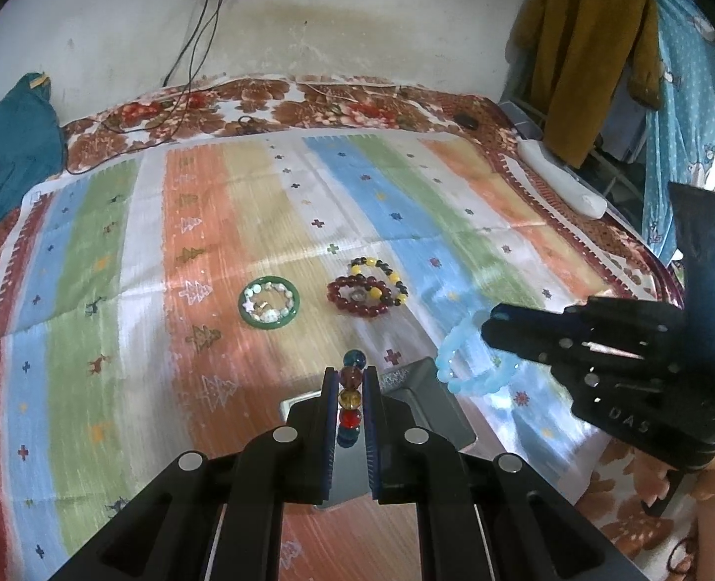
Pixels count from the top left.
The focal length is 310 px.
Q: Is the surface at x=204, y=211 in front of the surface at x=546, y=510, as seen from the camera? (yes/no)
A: No
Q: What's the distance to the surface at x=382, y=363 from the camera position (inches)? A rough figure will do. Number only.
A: 13
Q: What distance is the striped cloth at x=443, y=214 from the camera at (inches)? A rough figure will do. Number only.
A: 22
